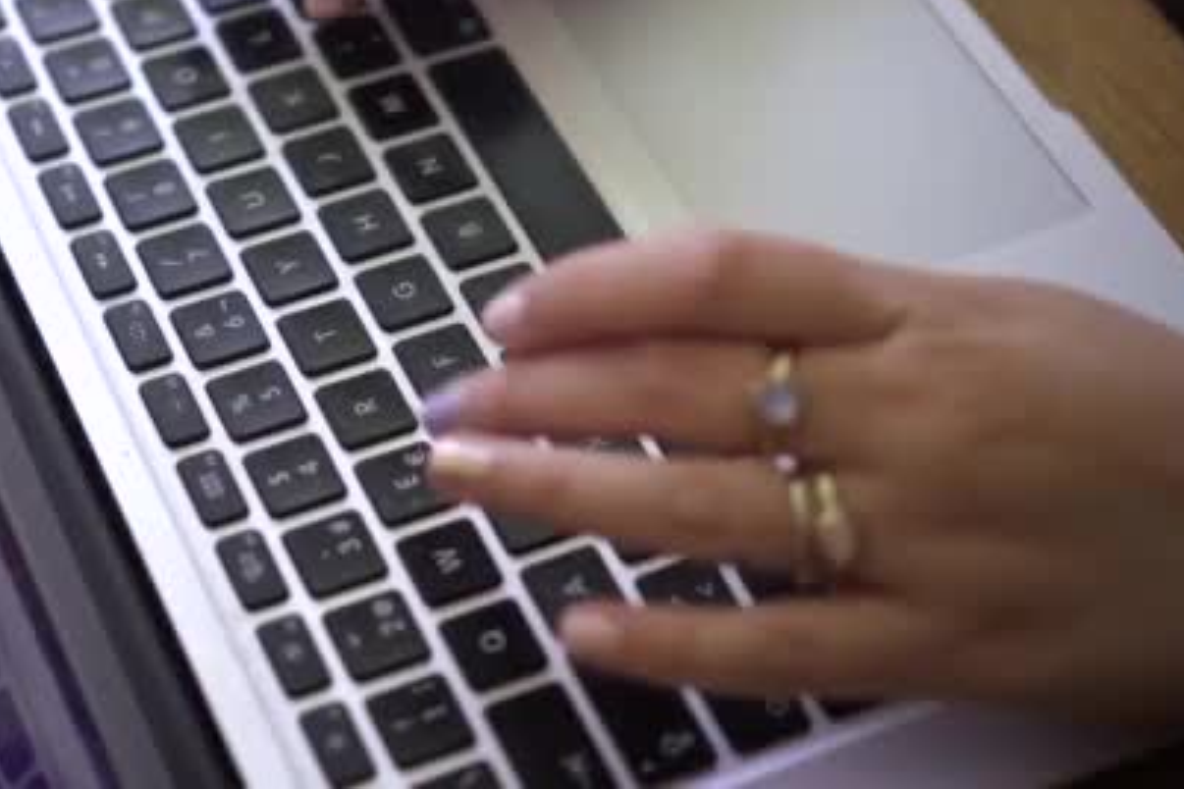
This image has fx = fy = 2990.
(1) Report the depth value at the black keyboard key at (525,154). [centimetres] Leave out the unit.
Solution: 66.1
